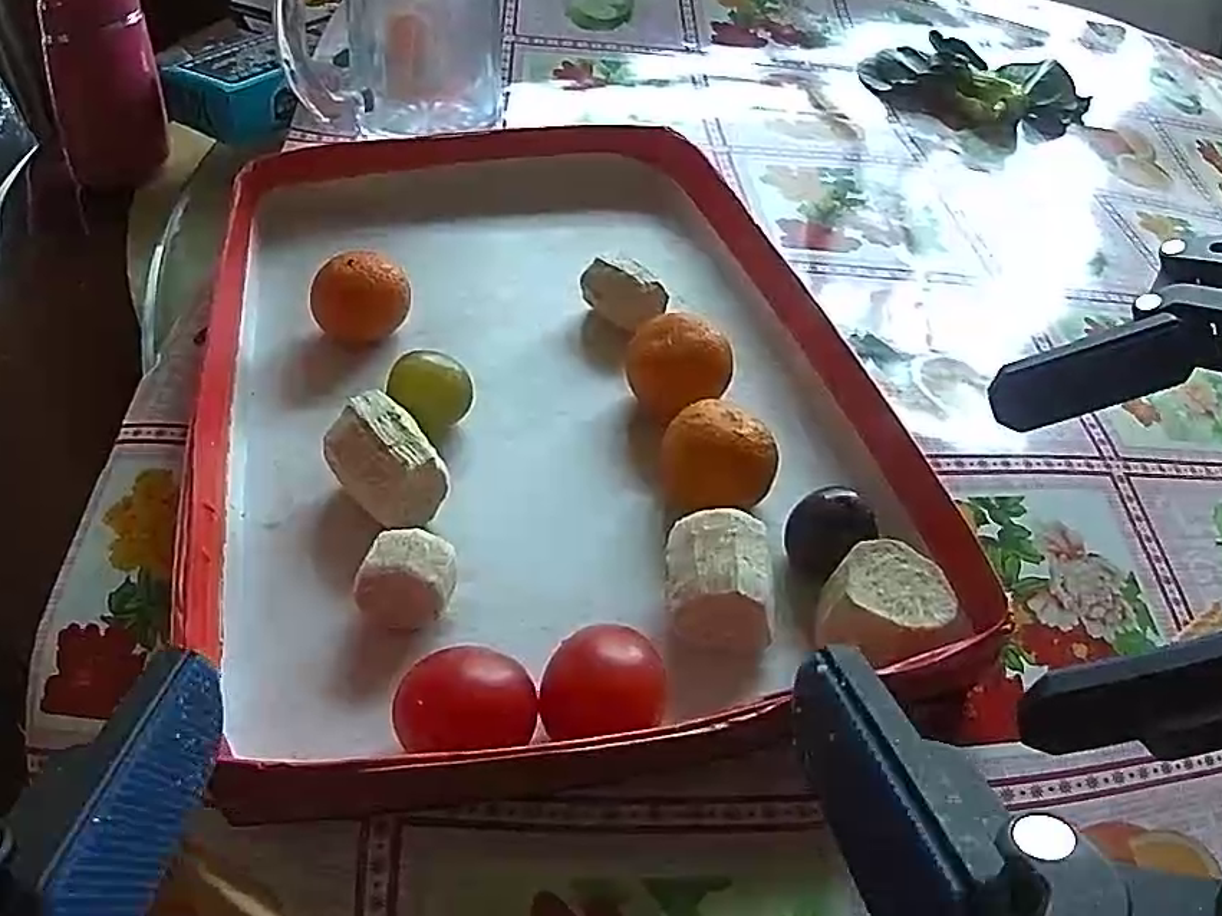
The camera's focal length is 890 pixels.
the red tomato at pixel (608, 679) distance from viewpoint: 7.6 inches
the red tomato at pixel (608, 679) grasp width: 1.2 inches
